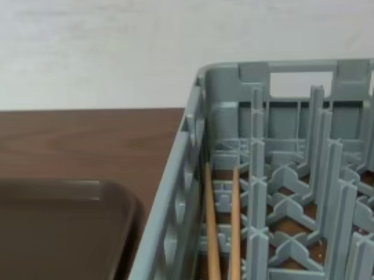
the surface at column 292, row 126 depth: 0.50 m
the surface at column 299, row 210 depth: 0.39 m
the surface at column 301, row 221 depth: 0.38 m
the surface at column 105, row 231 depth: 0.39 m
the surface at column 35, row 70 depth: 0.64 m
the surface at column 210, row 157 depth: 0.48 m
